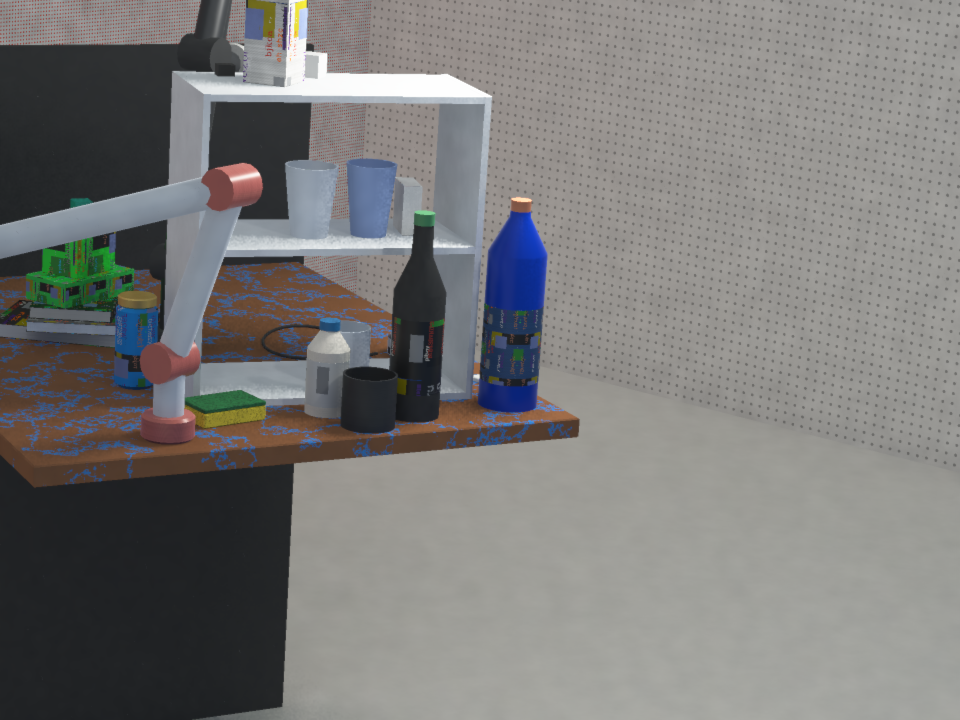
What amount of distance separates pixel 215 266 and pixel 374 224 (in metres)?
0.399

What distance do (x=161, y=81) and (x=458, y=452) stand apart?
2294 mm

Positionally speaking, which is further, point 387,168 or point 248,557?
point 248,557

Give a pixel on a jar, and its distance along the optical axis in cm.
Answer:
(134, 337), 359.6 cm

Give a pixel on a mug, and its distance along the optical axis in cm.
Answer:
(369, 400), 347.4 cm

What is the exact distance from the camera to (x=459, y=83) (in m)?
3.680

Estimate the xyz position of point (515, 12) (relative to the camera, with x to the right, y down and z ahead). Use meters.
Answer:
(0.103, -1.005, 7.128)

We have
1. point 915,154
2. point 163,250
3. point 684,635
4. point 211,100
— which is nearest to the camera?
point 211,100

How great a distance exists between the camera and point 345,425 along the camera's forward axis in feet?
11.478

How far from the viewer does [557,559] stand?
5.652 metres

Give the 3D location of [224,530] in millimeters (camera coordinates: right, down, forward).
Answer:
(-474, 316, 4573)

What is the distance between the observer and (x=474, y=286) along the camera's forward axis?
11.963ft

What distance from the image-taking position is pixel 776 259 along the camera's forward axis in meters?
6.745

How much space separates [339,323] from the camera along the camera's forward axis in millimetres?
3536

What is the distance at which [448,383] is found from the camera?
3.731m

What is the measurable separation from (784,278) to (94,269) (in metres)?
3.200

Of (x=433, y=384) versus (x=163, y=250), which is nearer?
(x=433, y=384)

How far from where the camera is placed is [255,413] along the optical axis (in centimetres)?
350.3

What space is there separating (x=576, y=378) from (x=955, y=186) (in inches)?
52.74
